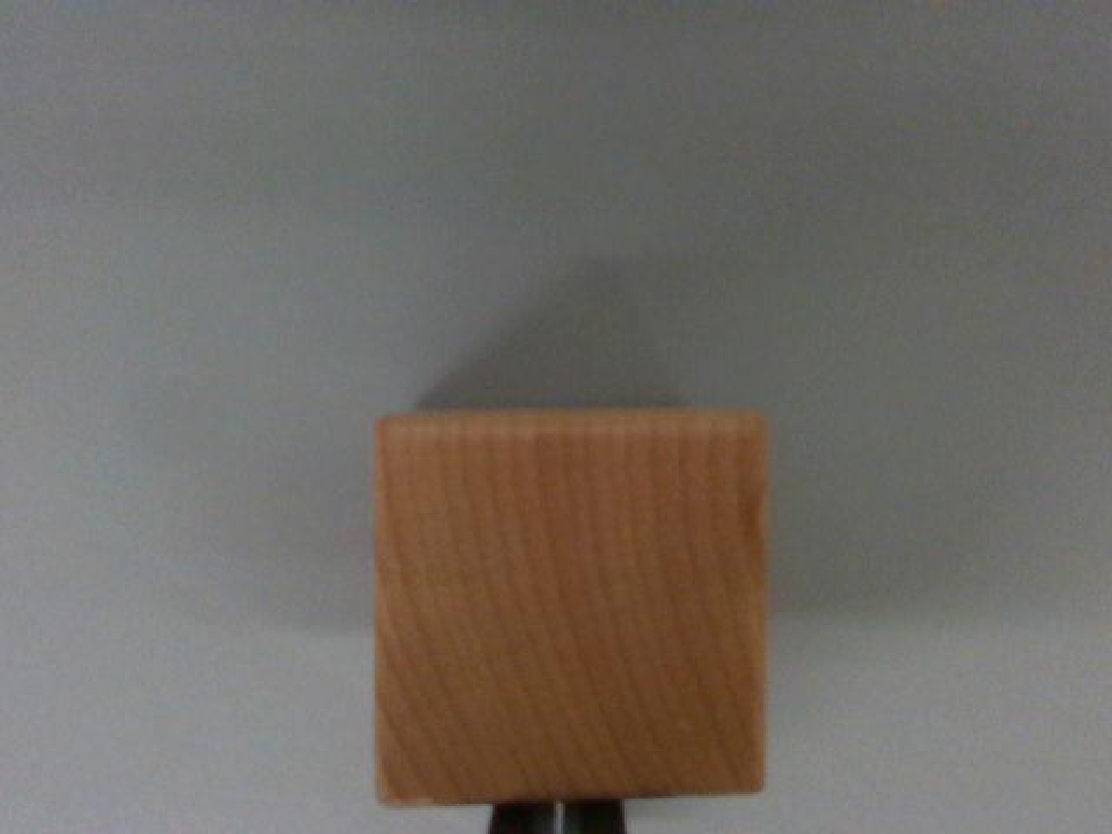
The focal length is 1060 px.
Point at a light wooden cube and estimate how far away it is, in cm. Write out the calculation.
Location: (574, 608)
Opposite edges: (376, 608), (767, 608)
Size in pixels = 767 − 376 = 391 px
Physical size ≈ 4.4 cm
Depth = focal length × physical size / size in pixels = 1060 × 4.4 / 391 = 11.9 cm
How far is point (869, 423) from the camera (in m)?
0.161
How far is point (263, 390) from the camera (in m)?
0.155
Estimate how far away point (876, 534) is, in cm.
16.2
